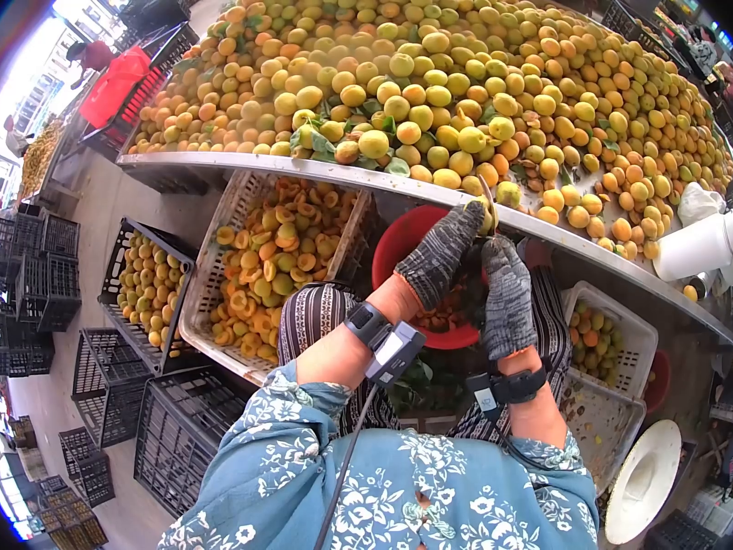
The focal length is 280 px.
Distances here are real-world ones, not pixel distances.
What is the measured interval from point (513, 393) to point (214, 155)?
59.6 centimetres

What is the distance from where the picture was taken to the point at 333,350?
0.967 feet

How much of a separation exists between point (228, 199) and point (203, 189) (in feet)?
1.32

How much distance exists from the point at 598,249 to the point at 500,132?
241 millimetres

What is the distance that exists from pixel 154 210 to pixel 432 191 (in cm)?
119.3

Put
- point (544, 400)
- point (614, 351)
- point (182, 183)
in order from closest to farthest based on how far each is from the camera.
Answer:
1. point (544, 400)
2. point (614, 351)
3. point (182, 183)

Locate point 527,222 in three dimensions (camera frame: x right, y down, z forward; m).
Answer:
(0.229, -0.079, 0.354)

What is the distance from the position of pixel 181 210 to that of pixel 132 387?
0.72m

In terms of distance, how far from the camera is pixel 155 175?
794 millimetres

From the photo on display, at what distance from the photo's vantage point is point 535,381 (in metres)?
0.26

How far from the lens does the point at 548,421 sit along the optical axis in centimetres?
24.4

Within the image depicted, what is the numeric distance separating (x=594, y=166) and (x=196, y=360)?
1266mm

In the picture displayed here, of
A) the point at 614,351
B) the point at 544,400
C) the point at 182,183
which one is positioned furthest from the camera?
the point at 182,183

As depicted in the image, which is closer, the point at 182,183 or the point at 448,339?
the point at 448,339

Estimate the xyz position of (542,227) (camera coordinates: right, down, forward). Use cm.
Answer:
(25.4, -7.3, 34.9)

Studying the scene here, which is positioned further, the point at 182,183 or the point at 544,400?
the point at 182,183

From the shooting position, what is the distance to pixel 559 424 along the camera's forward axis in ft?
0.80

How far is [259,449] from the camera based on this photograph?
20.7 centimetres

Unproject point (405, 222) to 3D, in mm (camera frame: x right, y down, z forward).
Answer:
(77, -106, 560)

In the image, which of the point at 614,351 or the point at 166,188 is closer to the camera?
the point at 614,351

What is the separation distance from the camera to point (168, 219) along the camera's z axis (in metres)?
0.94

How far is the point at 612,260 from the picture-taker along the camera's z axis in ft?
1.06

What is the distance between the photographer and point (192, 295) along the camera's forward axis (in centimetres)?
60.8
